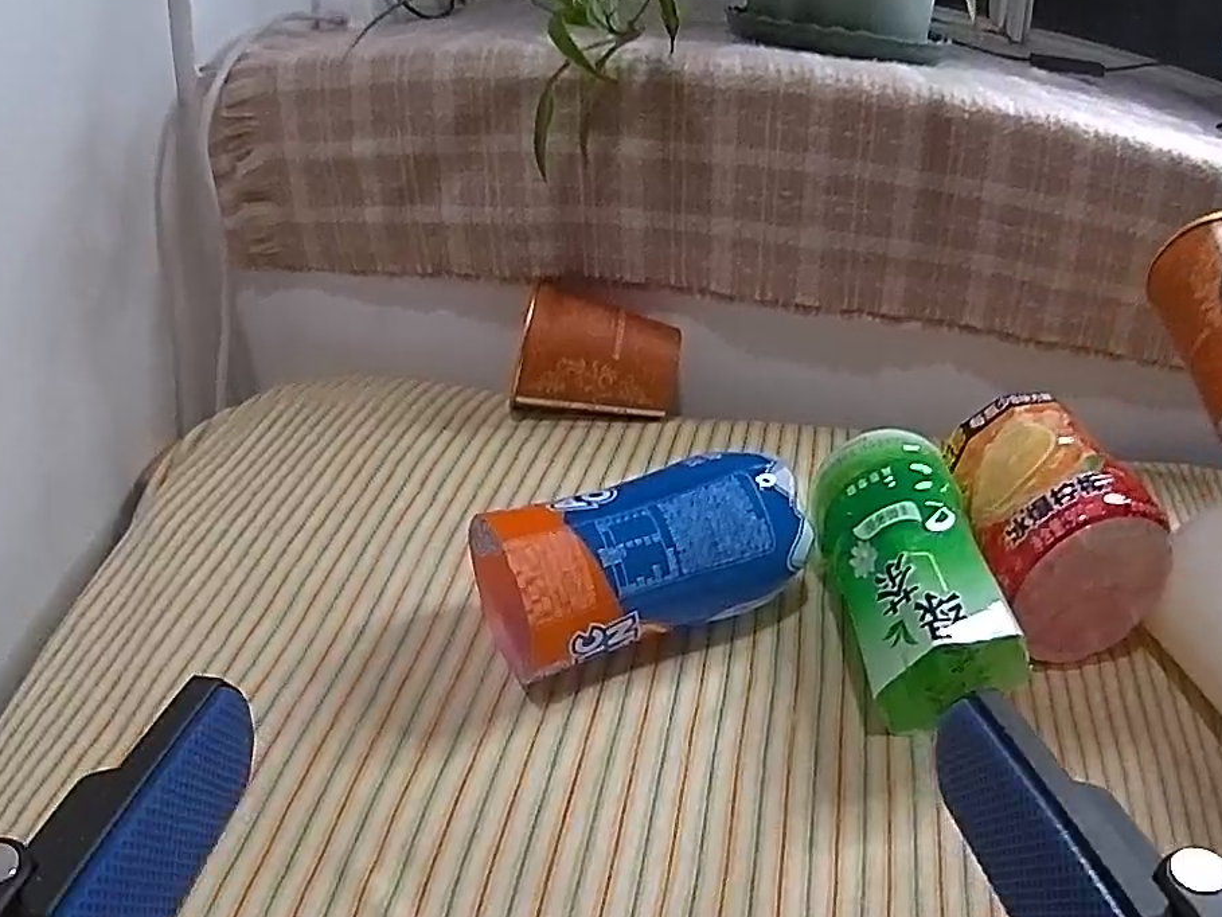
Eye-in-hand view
If the orange cup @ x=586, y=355 shifted slightly left in the frame, would the horizontal distance between the orange cup and the green bottle @ x=930, y=623 shrink? Answer: no
If the green bottle @ x=930, y=623 were put where the orange cup is and the orange cup where the green bottle @ x=930, y=623 is, would the orange cup be moving away from the camera? Answer: no
In a list sorted by increasing x-coordinate, would an object exactly at the image centre come after or before the green bottle @ x=930, y=623? Answer: before
In a coordinate system for this image where y increases upward, would the green bottle @ x=930, y=623 get a lower y value than the orange cup? Answer: yes
Using a depth slice that isolates whichever of the orange cup and the green bottle @ x=930, y=623 is nearer, would the slice contain the green bottle @ x=930, y=623? Answer: yes
